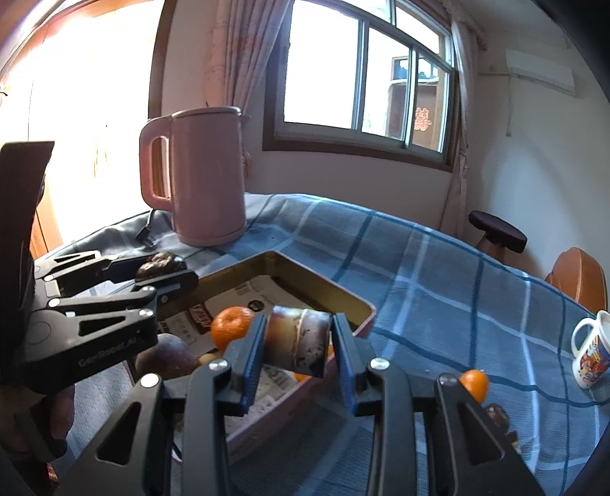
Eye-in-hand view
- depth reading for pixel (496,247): 1429 mm
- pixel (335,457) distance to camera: 122 mm
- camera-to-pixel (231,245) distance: 380 mm
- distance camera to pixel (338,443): 132 mm
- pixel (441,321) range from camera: 243 mm
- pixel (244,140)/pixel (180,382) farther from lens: pixel (244,140)
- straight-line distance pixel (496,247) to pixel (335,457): 2110 mm
